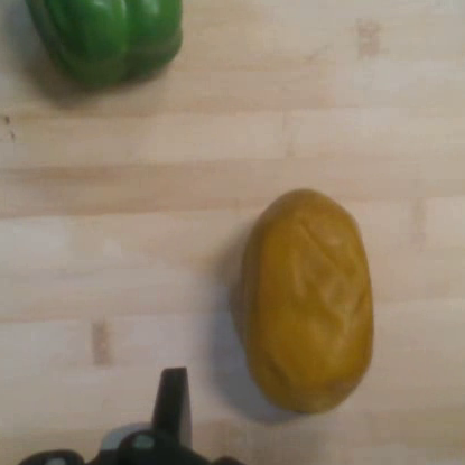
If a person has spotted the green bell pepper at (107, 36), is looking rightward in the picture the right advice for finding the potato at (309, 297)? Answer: yes
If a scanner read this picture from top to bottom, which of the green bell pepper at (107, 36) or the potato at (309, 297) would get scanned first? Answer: the green bell pepper
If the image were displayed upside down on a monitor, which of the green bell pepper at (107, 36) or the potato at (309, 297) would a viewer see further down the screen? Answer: the green bell pepper
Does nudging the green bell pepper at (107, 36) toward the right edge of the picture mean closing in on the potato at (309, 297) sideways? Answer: yes
